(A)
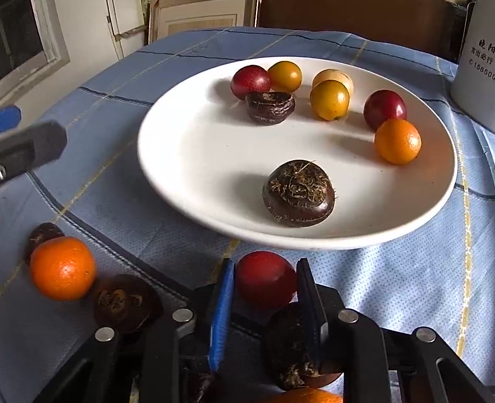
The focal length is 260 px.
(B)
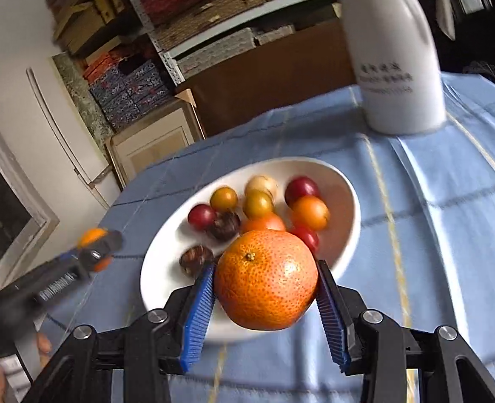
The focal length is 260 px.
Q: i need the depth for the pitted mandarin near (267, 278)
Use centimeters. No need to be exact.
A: 10 cm.
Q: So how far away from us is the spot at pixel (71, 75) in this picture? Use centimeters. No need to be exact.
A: 121 cm.
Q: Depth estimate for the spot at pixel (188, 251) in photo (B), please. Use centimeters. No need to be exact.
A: 29 cm.
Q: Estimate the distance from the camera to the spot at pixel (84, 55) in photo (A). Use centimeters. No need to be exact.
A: 97 cm.
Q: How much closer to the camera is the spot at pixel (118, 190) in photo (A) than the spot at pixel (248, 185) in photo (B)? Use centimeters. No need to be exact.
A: 13 cm.
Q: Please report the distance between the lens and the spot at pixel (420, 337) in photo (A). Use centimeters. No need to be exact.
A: 6 cm.
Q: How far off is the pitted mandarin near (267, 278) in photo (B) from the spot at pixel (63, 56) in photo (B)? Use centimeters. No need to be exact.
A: 180 cm.
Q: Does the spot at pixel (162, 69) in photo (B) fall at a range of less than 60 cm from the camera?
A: No.
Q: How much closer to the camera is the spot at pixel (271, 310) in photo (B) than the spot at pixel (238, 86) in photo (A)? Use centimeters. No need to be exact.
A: 15 cm.
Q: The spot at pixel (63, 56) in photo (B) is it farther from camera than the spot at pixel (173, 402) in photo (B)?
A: Yes.
